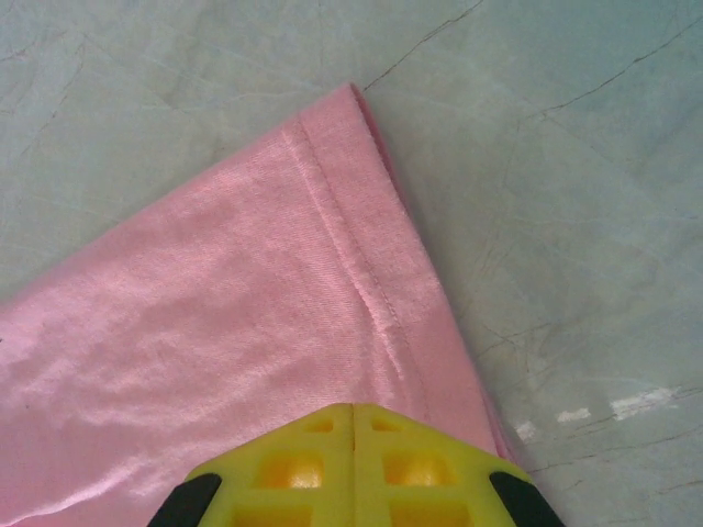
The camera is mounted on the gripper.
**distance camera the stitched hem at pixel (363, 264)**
12.1 centimetres

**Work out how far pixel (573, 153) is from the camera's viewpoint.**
11.1 centimetres

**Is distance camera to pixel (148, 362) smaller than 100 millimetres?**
No

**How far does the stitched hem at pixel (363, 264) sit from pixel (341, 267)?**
0.7 centimetres

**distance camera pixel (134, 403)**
16.7 centimetres

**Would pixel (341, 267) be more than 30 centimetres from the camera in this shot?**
No

